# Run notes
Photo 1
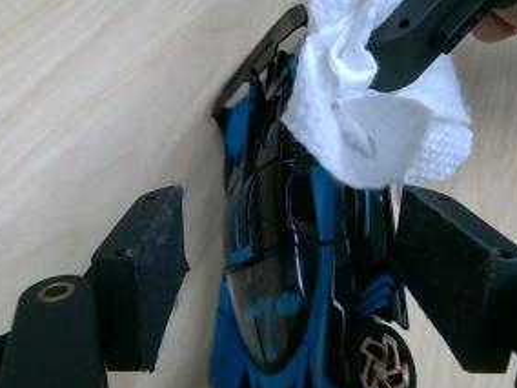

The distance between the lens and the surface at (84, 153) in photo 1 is 6.5 inches.
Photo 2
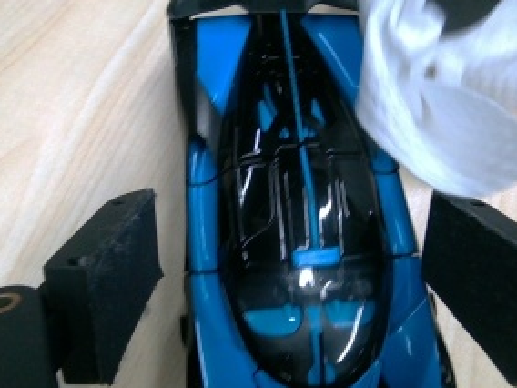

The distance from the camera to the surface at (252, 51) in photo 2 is 4.2 inches.
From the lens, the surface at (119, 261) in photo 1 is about 2.5 inches away.
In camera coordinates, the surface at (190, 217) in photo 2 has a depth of 3.8 inches.
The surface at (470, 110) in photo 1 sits 9.2 inches from the camera.
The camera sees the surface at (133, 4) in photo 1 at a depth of 8.1 inches.
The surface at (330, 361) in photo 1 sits 3.4 inches from the camera.
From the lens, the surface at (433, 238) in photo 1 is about 3.2 inches away.
